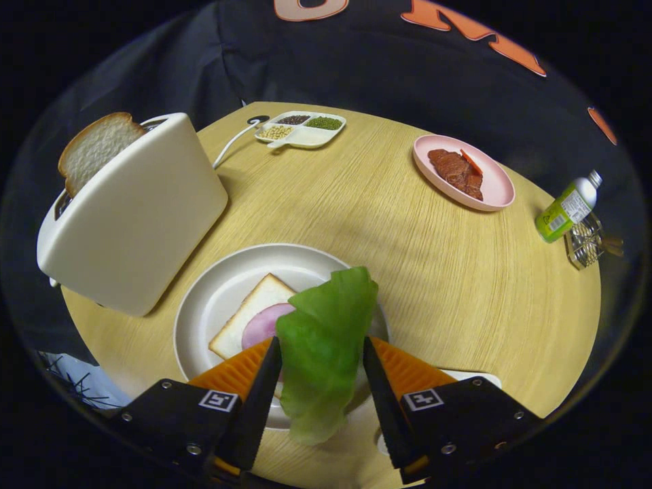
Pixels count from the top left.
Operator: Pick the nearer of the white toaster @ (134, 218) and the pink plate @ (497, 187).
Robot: The white toaster
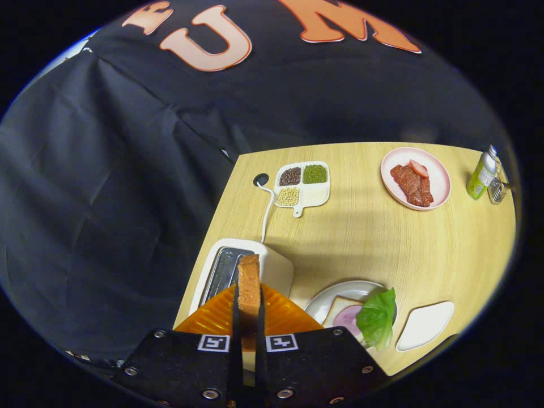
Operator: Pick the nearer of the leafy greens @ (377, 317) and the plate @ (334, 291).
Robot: The leafy greens
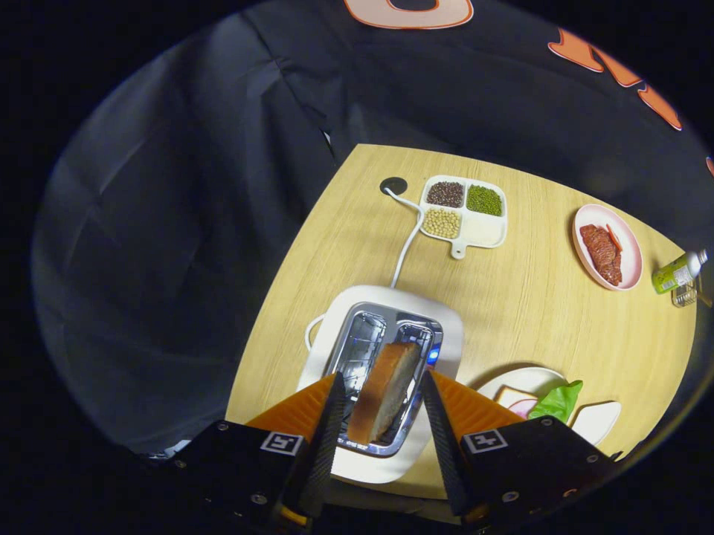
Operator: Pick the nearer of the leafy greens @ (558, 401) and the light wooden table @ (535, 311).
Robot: The leafy greens
